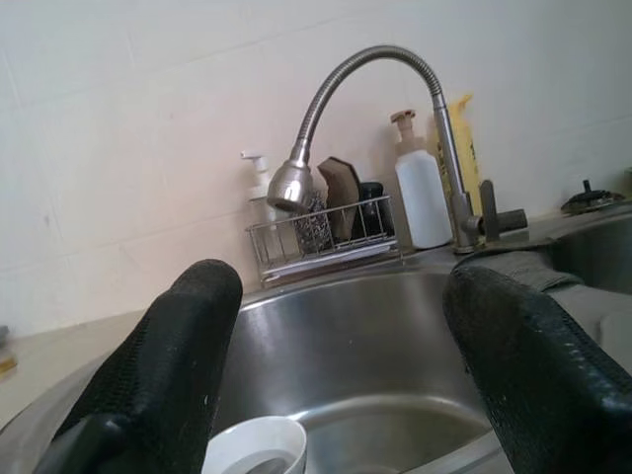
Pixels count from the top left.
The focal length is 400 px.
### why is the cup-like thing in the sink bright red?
it's actually white, not red.

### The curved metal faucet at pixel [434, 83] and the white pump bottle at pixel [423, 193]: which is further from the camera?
white pump bottle

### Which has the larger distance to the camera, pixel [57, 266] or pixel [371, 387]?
pixel [57, 266]

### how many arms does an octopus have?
eight

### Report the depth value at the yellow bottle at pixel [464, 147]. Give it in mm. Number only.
562

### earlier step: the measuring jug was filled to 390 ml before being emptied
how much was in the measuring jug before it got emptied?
the jug had 390 ml in it.

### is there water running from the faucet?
no, it's off

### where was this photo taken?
it's at a metal sink in front of a pale tiled wall.

